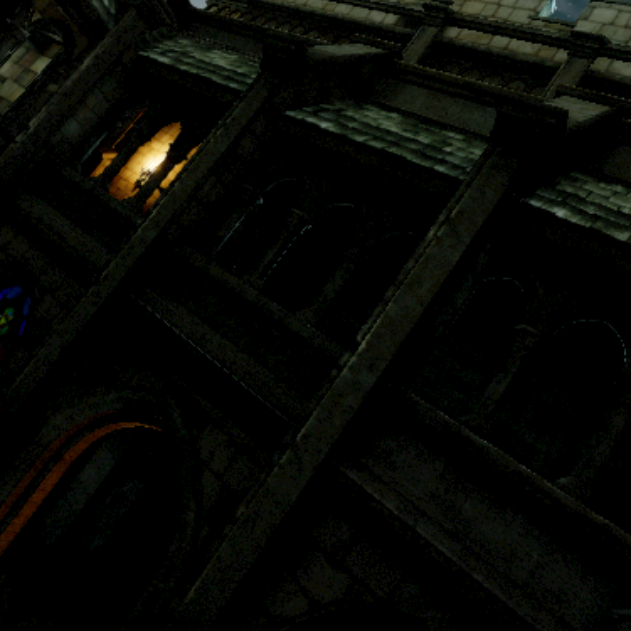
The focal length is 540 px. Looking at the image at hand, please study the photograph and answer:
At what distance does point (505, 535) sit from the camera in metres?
4.83

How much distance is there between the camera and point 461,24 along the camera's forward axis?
12.5 m

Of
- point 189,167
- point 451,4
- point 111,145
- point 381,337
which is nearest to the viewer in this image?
point 381,337

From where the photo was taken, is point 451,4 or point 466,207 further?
point 451,4

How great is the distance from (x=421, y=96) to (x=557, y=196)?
328 cm

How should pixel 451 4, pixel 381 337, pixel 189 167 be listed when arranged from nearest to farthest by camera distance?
1. pixel 381 337
2. pixel 189 167
3. pixel 451 4

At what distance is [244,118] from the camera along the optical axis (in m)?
7.18

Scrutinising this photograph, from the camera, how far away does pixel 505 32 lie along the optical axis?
39.3ft

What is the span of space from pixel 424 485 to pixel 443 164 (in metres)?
3.72

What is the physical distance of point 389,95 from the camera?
8.65m

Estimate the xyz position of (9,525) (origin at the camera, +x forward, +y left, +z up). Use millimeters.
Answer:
(6578, 3745, -2534)

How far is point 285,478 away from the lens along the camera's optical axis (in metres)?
5.27

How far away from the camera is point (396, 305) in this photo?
18.2ft

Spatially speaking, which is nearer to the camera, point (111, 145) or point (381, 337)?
point (381, 337)

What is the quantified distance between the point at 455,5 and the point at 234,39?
5958 mm

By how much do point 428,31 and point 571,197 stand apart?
859 cm

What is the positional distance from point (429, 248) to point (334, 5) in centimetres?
1158

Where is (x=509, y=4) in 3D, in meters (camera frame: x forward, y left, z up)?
(12.33, -4.52, 7.34)

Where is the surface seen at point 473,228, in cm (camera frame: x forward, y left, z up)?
(560, -160, 92)

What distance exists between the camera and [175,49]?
9.37 m

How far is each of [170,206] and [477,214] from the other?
388 centimetres

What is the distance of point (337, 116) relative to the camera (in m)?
7.60
